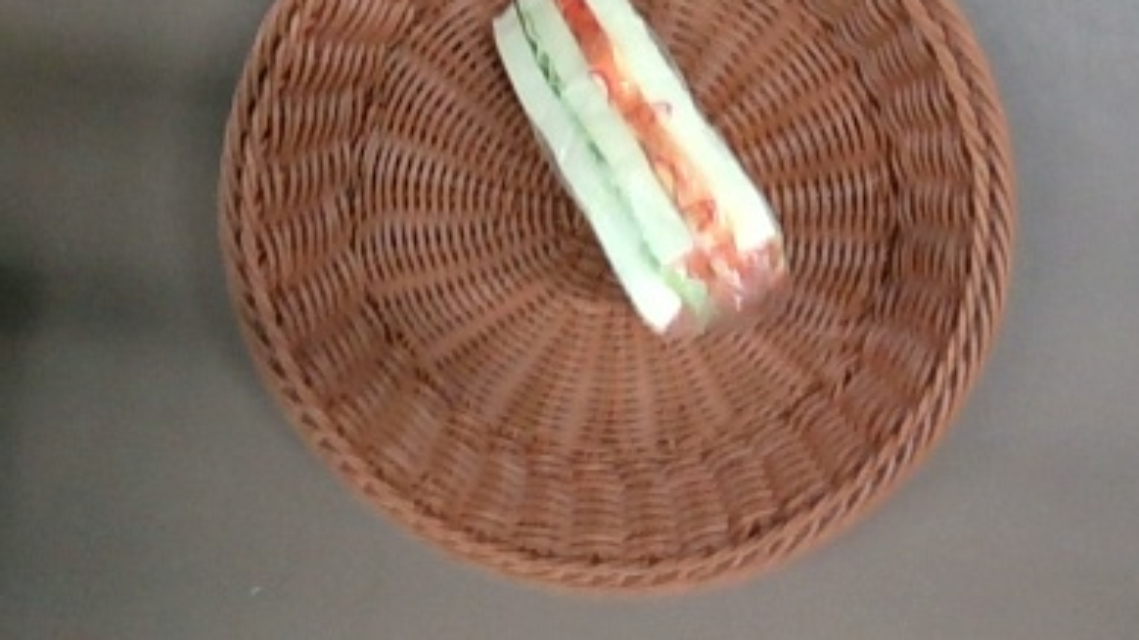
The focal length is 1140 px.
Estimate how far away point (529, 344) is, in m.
0.474
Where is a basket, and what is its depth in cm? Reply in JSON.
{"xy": [920, 195], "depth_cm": 44.7}
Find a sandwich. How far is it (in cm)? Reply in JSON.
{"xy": [632, 142], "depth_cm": 37.1}
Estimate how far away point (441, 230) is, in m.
0.460
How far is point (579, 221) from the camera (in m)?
0.458
